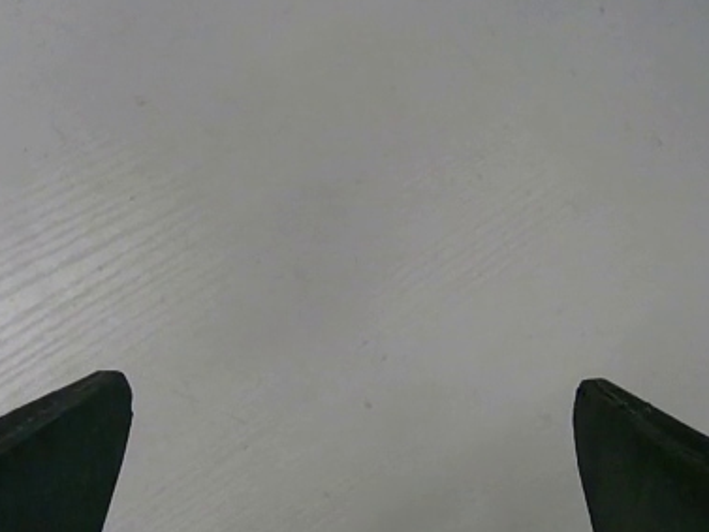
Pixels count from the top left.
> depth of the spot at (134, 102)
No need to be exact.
About 12 in
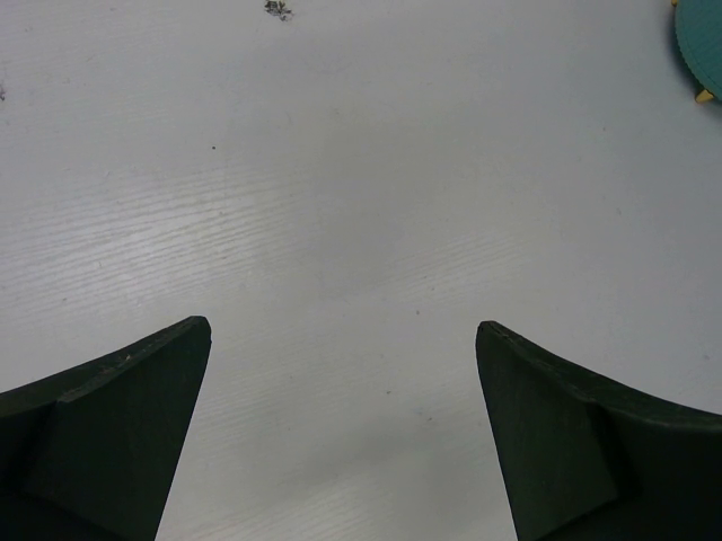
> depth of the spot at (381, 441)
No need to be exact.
About 12 in
